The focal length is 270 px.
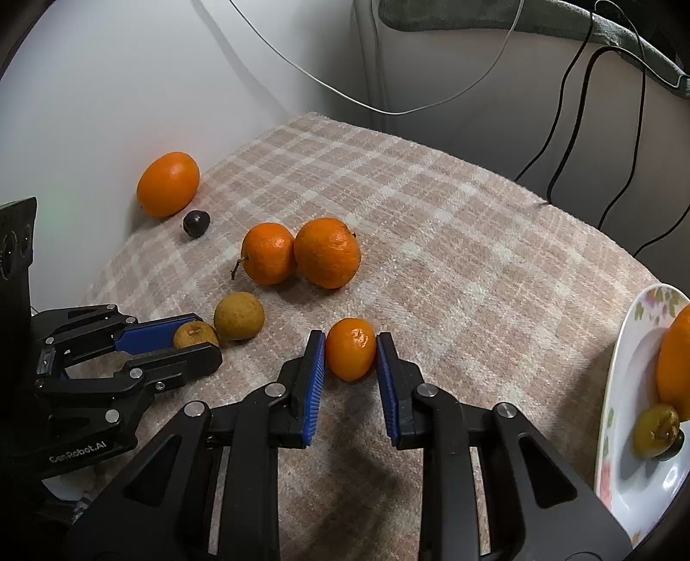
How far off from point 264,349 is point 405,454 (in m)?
0.091

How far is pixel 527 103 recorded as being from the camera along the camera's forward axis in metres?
0.214

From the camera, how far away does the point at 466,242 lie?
15.7 centimetres

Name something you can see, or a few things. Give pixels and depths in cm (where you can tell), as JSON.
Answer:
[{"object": "white floral plate", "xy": [625, 388]}, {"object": "small orange mandarin", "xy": [350, 348], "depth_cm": 11.0}]

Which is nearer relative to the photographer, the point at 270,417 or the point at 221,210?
the point at 270,417

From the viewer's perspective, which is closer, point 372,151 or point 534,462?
point 534,462

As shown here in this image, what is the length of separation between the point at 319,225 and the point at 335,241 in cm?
1.4

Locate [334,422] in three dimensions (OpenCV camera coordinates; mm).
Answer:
(-6, 69, 109)

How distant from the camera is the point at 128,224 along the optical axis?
0.758 ft

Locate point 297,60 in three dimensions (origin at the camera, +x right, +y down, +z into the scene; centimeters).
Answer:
(-6.8, -28.7, 26.9)

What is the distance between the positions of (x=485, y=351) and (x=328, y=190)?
0.163 meters

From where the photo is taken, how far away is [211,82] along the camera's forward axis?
21.5cm

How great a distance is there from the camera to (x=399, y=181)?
0.200 m

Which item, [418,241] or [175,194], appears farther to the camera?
[175,194]

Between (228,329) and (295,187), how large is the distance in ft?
0.446

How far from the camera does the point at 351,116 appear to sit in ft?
1.299

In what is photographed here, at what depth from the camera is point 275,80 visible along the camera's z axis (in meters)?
0.270

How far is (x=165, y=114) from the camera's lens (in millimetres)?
199
